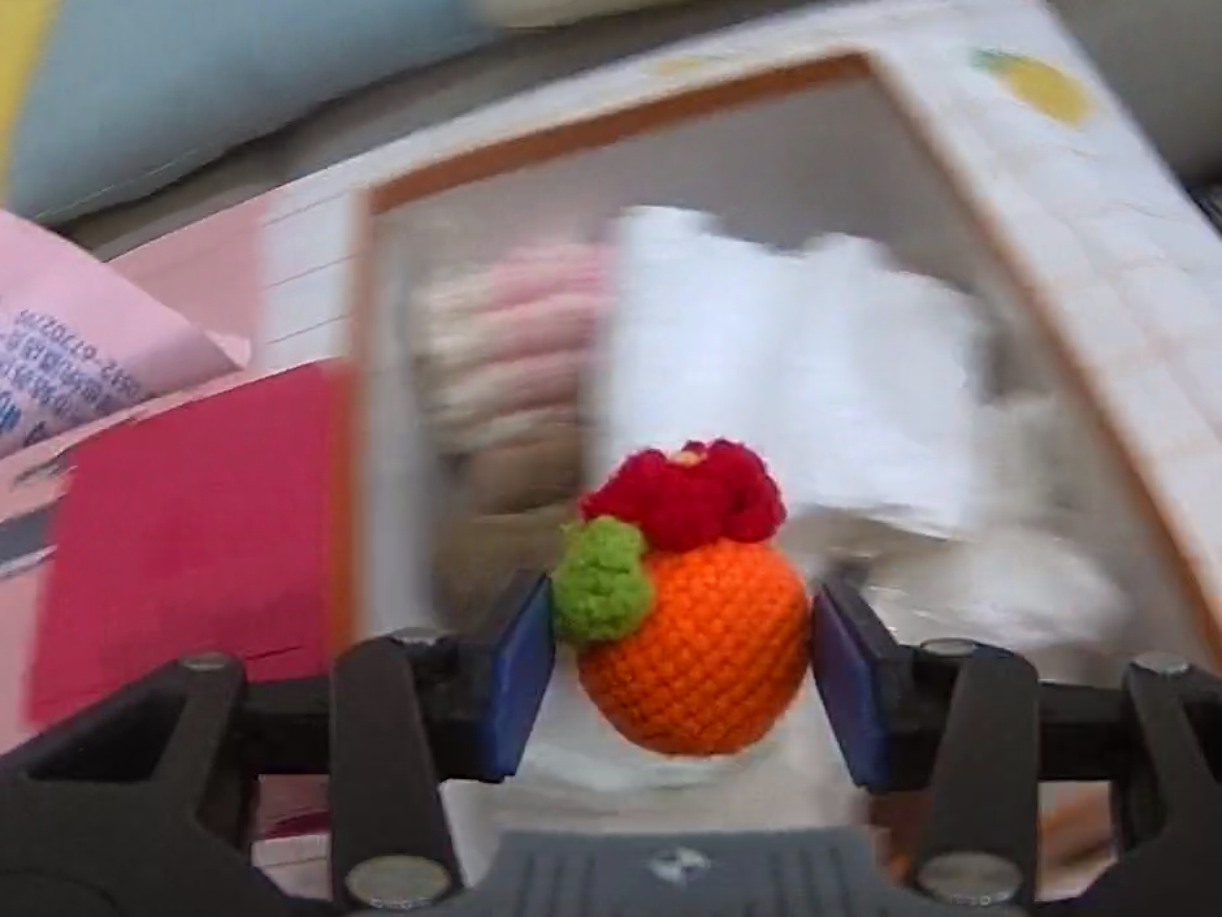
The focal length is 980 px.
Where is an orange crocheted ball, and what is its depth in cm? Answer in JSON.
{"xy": [719, 652], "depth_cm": 13.1}
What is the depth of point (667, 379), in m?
0.303
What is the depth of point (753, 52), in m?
0.589
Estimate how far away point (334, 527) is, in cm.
26.8
